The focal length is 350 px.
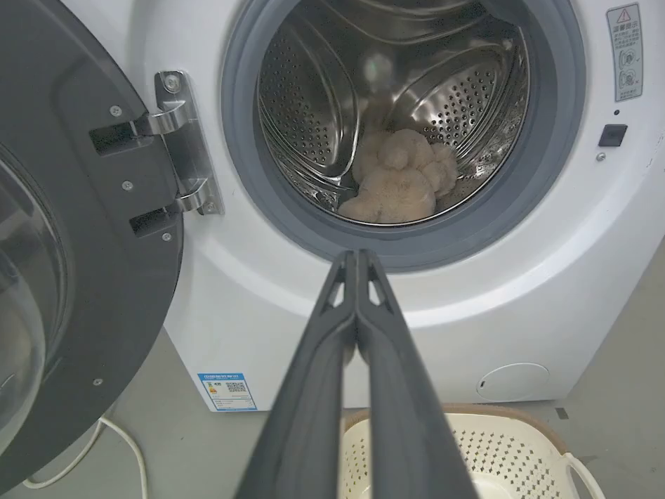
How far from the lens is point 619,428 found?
527 mm

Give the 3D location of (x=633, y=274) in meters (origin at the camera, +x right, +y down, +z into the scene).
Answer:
(0.361, 0.031, 0.376)

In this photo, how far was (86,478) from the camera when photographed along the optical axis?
0.56m

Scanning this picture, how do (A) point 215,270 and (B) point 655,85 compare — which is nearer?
(B) point 655,85

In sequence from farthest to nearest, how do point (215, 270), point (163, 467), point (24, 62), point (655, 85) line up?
point (163, 467)
point (215, 270)
point (655, 85)
point (24, 62)

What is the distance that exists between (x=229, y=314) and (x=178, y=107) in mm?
251

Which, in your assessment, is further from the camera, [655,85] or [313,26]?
[313,26]

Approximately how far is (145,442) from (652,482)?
80.4cm

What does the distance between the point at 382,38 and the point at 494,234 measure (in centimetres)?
43.5

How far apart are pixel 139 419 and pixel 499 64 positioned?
0.92 m

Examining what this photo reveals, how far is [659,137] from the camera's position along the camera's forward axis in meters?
0.28

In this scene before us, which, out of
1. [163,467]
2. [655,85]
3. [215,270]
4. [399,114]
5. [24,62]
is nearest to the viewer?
[24,62]

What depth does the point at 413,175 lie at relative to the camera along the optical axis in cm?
60.2

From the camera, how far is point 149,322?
1.139ft

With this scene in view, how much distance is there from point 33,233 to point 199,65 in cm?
18.1

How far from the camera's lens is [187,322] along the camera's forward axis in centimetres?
46.2

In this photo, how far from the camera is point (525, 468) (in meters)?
0.44

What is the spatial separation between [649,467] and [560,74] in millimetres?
608

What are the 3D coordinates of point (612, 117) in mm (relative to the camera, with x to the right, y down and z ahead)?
(264, -125, 293)

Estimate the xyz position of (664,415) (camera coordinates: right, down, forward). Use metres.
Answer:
(0.574, 0.292, 0.530)

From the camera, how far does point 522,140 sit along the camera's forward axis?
0.35m

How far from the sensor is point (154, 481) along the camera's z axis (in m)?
0.55
